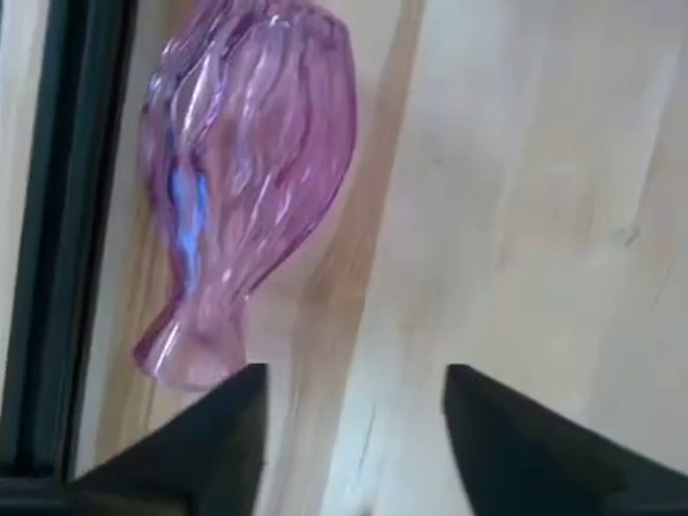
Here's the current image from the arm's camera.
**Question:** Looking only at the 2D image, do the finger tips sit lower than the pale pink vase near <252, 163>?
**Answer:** yes

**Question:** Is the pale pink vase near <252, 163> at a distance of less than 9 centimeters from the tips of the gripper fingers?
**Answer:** yes

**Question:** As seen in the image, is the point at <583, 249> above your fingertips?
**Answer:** yes

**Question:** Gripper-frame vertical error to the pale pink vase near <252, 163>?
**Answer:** up: 4.2 centimeters

